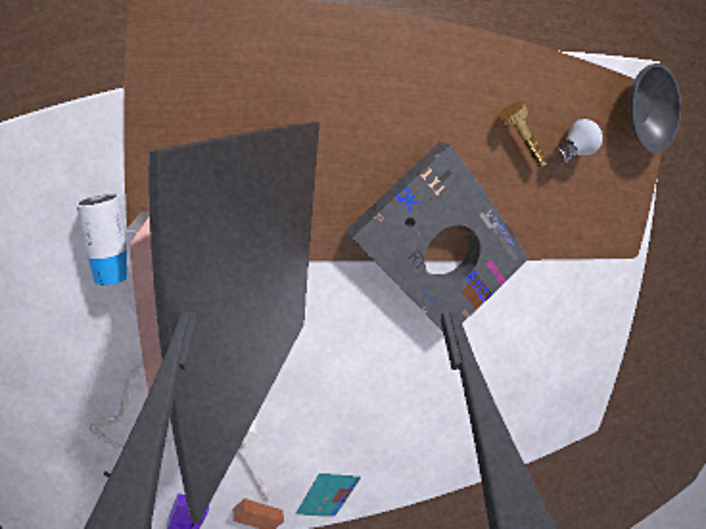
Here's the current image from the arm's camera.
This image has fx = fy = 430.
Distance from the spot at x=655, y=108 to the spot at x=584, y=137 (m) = 0.144
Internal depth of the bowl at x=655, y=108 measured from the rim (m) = 0.026
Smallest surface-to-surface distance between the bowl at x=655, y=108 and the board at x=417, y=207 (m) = 0.170
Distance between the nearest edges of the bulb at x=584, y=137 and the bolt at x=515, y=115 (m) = 0.013
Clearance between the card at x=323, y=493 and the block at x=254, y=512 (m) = 0.018
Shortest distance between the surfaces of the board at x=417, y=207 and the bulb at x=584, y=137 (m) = 0.078
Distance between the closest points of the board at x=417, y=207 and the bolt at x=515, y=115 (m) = 0.052
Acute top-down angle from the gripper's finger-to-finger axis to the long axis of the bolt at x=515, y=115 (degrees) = 49
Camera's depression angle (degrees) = 63
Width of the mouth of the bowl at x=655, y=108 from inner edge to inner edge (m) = 0.086
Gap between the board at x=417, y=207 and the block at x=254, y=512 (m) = 0.297
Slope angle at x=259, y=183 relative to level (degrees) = 68
